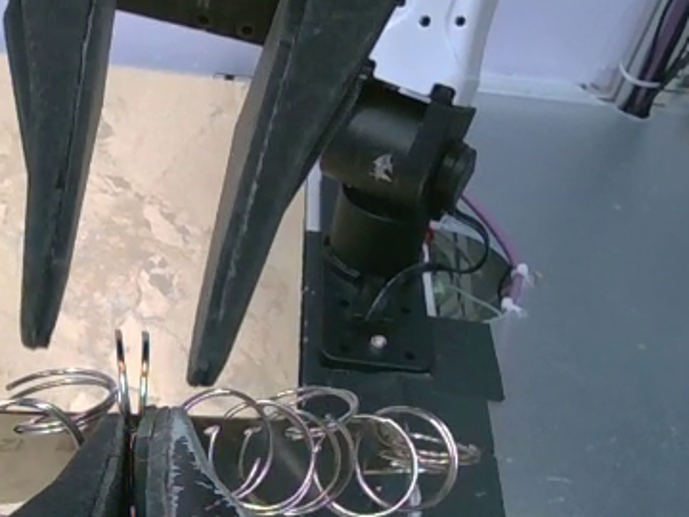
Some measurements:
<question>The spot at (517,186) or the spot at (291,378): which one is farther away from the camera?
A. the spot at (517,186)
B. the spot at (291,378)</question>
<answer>A. the spot at (517,186)</answer>
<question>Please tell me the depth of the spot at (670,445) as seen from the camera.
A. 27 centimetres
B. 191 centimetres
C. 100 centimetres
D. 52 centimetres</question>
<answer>D. 52 centimetres</answer>
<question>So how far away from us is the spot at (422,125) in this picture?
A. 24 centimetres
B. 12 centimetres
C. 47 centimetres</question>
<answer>C. 47 centimetres</answer>
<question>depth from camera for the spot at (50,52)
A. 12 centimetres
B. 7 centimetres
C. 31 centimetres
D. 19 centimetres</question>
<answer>A. 12 centimetres</answer>
